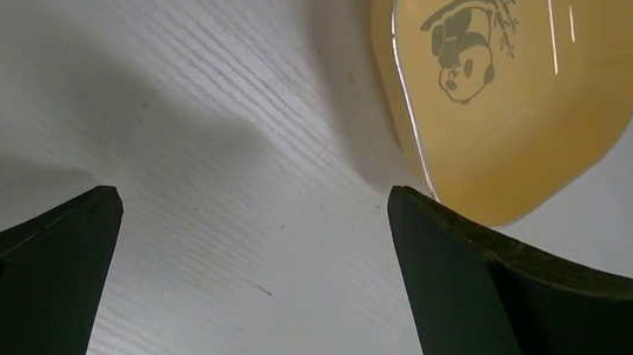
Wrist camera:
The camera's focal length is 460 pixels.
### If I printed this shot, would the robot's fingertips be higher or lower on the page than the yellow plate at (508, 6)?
Lower

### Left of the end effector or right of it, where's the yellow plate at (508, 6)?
Right

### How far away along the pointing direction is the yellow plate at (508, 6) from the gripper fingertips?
About 3.8 inches

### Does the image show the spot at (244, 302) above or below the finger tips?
Below

